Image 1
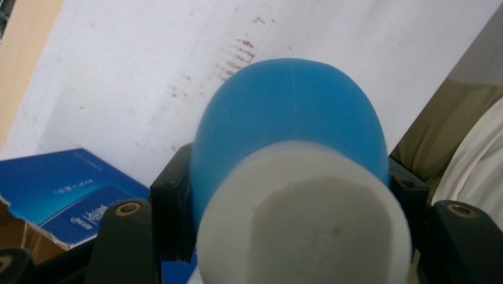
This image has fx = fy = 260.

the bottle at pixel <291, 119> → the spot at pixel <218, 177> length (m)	0.03
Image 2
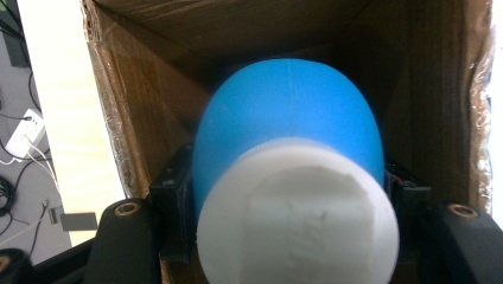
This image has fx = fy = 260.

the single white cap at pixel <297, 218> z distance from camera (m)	0.06
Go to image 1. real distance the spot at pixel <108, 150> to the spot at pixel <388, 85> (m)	0.41
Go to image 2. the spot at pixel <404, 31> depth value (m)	0.09
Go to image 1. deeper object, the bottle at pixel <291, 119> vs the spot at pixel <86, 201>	spot at pixel <86, 201>
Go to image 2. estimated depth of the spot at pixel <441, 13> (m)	0.07
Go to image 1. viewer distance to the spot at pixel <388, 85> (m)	0.33
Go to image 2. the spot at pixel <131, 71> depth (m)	0.09
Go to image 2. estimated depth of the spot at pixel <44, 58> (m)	0.28
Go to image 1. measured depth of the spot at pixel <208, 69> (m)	0.35
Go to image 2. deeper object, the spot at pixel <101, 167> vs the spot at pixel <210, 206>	spot at pixel <101, 167>
